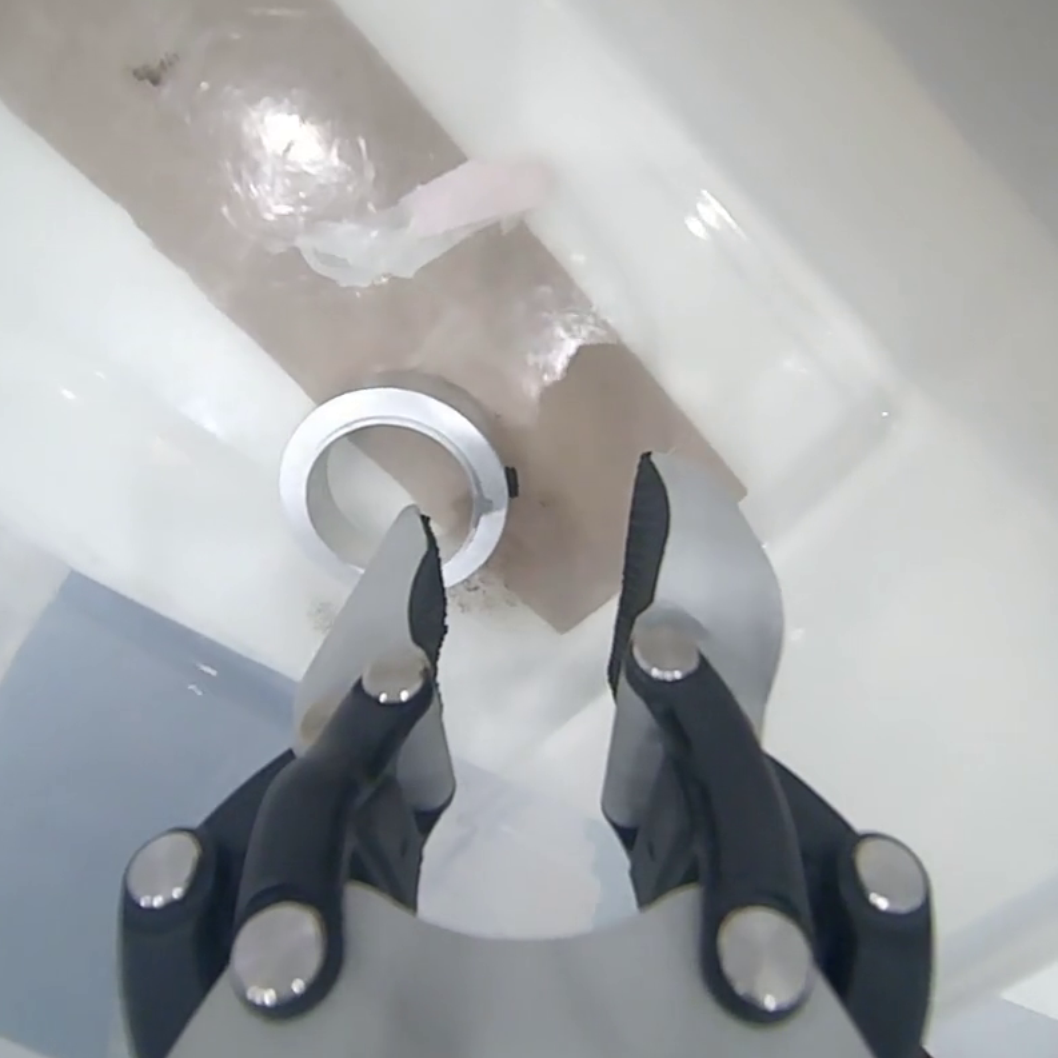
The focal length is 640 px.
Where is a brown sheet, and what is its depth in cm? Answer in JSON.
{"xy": [18, 22], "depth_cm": 10.9}
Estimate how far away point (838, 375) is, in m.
0.143
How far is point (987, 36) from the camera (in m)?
0.114
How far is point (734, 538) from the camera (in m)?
0.101
